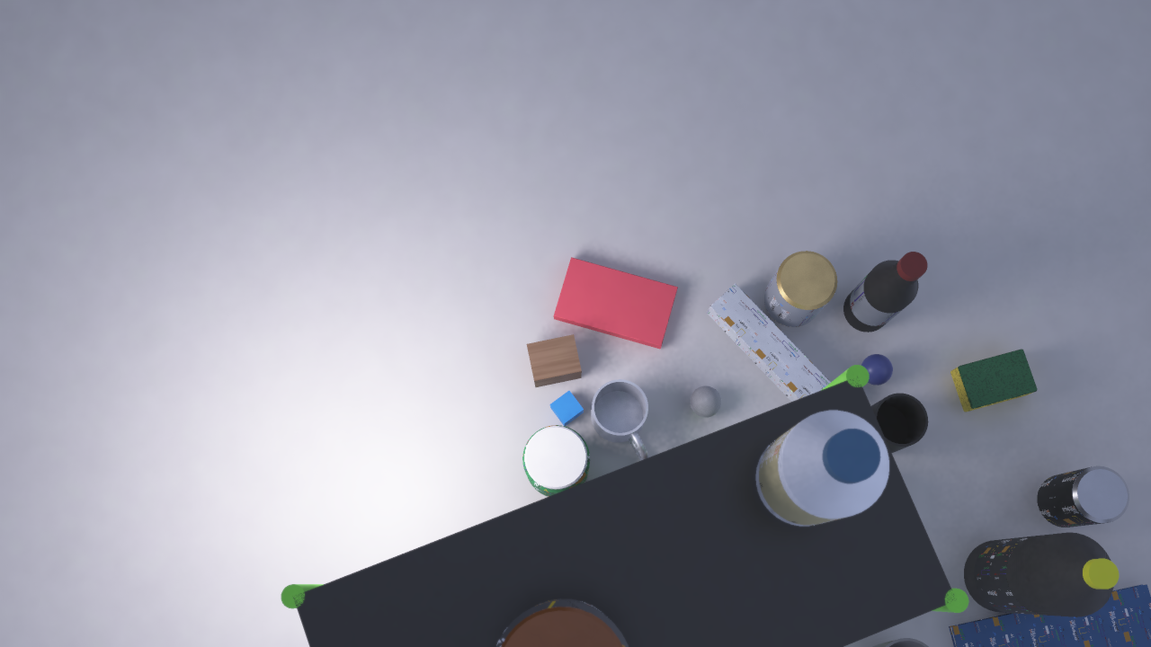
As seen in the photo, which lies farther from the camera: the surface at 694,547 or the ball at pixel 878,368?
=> ball at pixel 878,368
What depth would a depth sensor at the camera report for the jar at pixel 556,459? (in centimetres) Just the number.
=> 145
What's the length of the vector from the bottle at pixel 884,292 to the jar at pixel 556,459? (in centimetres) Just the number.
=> 43
